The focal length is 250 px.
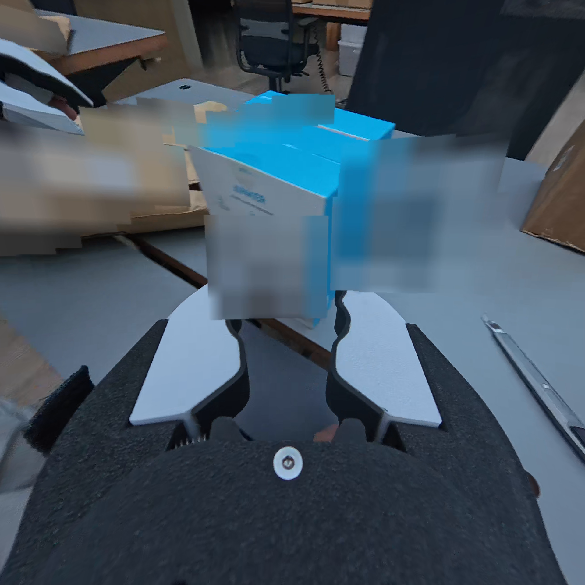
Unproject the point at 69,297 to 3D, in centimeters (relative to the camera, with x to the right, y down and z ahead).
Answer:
(-28.2, 0.7, 31.0)

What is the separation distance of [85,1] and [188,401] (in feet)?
14.72

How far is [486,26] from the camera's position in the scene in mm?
477

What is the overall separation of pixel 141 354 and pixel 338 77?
4.31 metres

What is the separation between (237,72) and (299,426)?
4.52 metres

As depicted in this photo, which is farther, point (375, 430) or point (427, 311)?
point (427, 311)

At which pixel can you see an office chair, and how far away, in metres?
(275, 41), 1.754 metres

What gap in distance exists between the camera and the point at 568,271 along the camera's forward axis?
1.090 feet

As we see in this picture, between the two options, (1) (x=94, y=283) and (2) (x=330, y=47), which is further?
(2) (x=330, y=47)

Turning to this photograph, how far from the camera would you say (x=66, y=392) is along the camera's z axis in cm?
15.3

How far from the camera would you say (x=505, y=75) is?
49.4cm

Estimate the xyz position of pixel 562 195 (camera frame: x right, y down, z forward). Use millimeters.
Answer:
(356, -128, 324)

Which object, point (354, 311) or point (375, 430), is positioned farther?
point (354, 311)

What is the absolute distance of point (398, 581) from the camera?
36 mm

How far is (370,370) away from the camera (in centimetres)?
7.3

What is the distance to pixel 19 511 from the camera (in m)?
0.20

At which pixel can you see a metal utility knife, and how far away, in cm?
[531, 380], 24.4 cm

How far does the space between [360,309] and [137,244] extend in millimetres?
399

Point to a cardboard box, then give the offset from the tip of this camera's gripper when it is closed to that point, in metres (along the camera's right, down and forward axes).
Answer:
[557,196], offset (0.355, -0.118, 0.185)

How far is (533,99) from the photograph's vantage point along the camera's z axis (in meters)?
0.49
